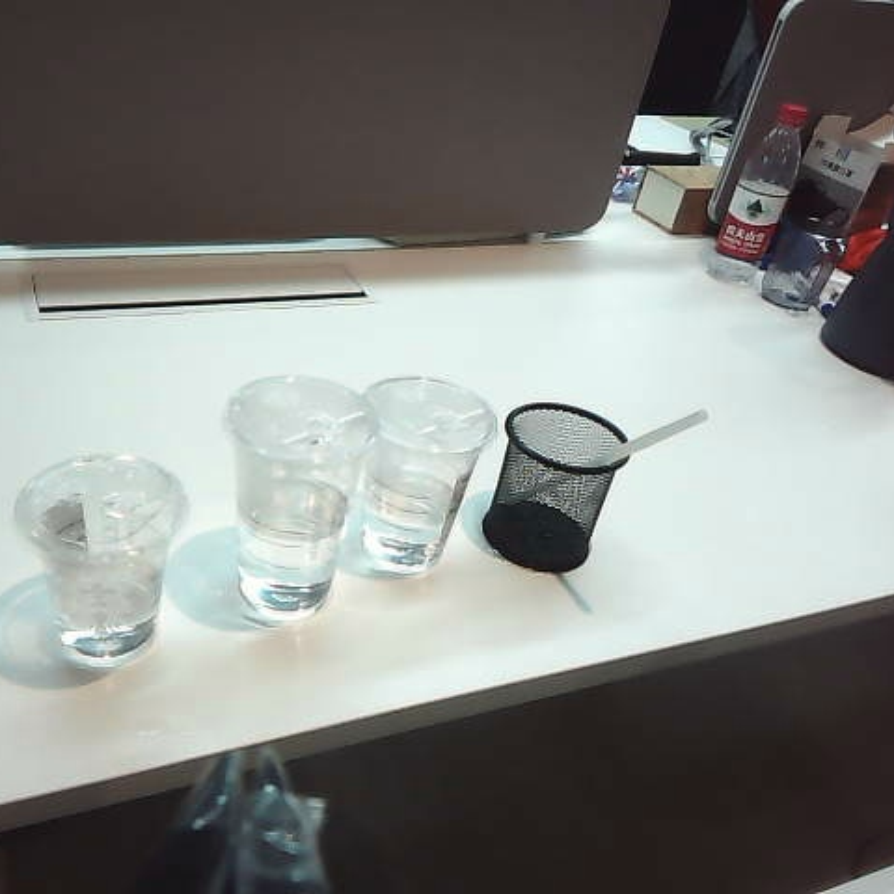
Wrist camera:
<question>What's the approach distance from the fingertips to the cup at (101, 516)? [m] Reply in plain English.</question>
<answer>The approach-axis offset between the TCP and the cup at (101, 516) is 0.357m.</answer>
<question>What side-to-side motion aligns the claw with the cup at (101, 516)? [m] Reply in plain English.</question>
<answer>To line the gripper up with the cup at (101, 516), it needs to move 0.131m left.</answer>
